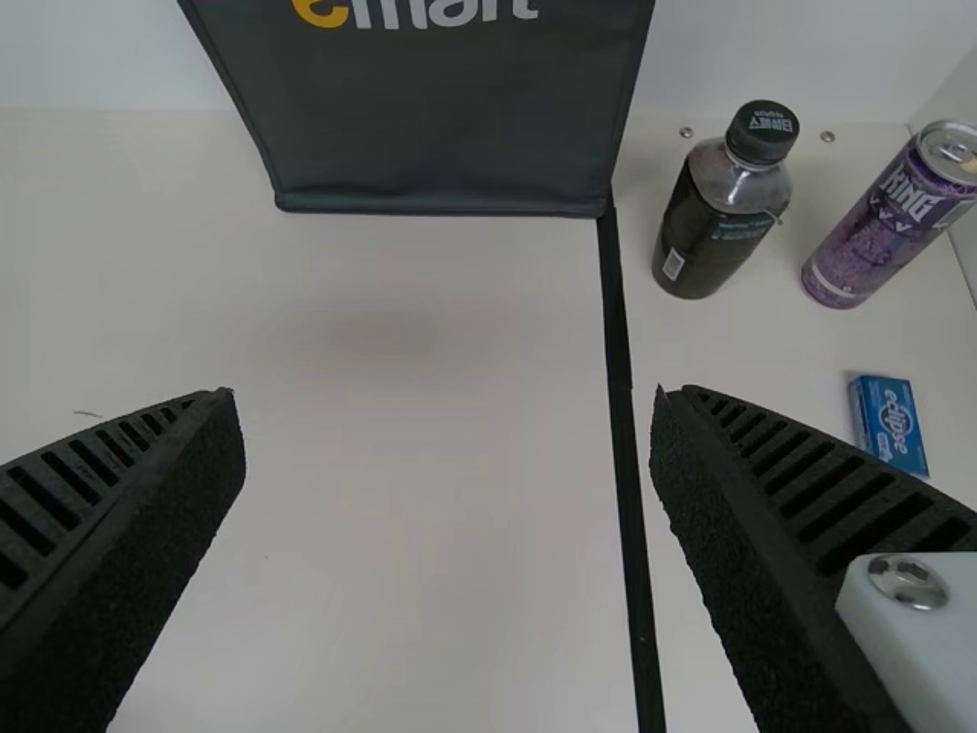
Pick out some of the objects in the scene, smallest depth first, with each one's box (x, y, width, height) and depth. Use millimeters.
1. purple soda can: [801, 121, 176, 187]; 375 mm
2. dark plastic bottle: [652, 101, 148, 198]; 395 mm
3. black emart bag: [179, 0, 474, 217]; 439 mm

